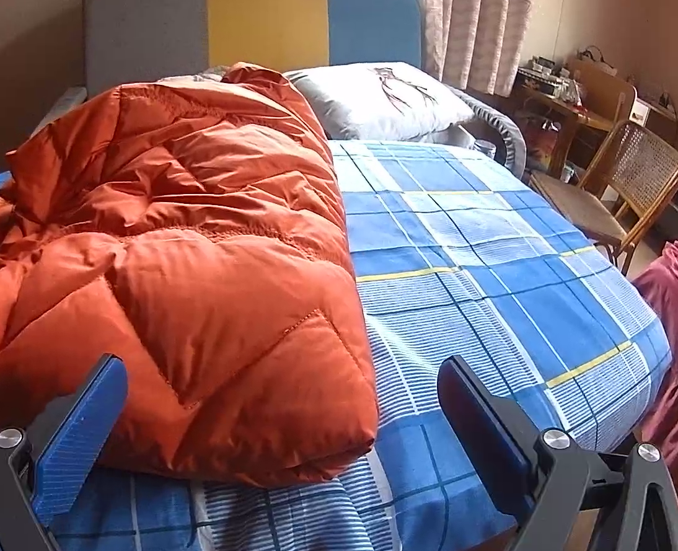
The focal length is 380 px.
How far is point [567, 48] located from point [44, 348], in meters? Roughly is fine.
2.61 m or so.
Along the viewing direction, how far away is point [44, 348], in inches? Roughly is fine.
Maybe 4 in.
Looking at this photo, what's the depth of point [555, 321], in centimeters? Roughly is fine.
34 cm or so.
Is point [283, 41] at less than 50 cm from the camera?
no
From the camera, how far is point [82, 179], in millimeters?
182 mm or so.
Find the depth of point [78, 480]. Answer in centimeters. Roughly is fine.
Looks like 7 cm.
